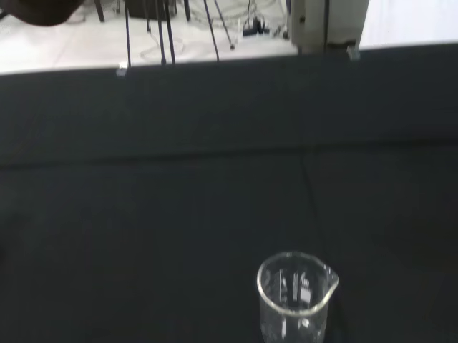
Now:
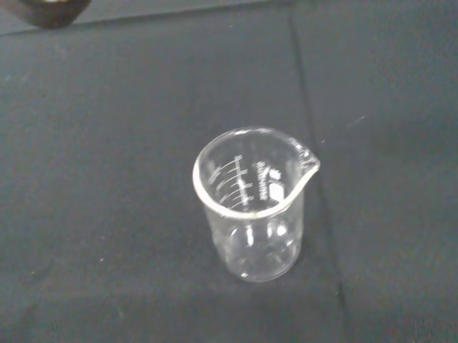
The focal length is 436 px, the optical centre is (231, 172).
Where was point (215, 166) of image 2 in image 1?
[269, 274]
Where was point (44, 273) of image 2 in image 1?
out of view
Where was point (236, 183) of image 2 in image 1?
[279, 286]
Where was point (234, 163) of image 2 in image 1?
[279, 273]
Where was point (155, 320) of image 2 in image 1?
out of view
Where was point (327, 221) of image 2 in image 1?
[341, 315]
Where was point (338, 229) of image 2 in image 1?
[349, 321]
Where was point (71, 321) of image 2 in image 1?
out of view
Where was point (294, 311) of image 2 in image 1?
out of view
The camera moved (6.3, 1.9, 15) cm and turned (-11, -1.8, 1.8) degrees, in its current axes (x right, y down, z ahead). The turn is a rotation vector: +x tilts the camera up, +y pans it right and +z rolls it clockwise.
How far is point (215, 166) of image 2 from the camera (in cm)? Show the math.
Same point in image 1: (269, 274)
Lens distortion: small
Corrected for the turn = (269, 274) rotated by (11, 1.8, -1.8) degrees = (284, 187)
Shift in x = 284 − 215 = 69 px
Pixels from centre = 284 − 231 = 53 px
Depth = (focal length × move right − pixels from centre × move ahead) / shift = (436 × 6.3 − 53 × 15) / 69 = (2746.8 − 795) / 69 = 1951.8 / 69 = 28.3 cm
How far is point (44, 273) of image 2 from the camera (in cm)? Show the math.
Same point in image 1: out of view, so can't triangulate
Depth by eye ≈ 33.5 cm
